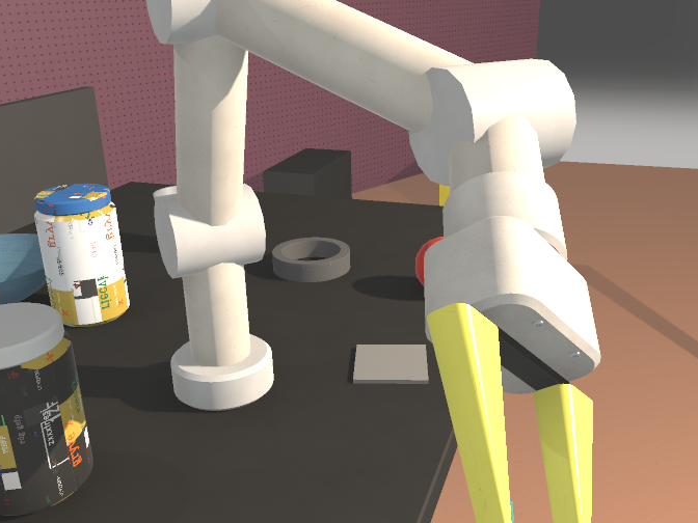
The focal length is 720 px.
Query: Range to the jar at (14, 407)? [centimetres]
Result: I'd estimate 47.8 cm.
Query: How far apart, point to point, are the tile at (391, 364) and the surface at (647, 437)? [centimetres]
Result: Approximately 157.9 cm.
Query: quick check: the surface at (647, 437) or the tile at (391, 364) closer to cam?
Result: The tile at (391, 364) is closer.
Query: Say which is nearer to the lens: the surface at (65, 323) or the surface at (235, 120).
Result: The surface at (235, 120) is closest.
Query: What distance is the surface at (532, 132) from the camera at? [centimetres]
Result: 40.9 cm, roughly.
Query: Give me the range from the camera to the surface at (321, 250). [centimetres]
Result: It's about 97.0 cm away.
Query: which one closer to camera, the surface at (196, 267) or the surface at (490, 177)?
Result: That would be the surface at (490, 177).
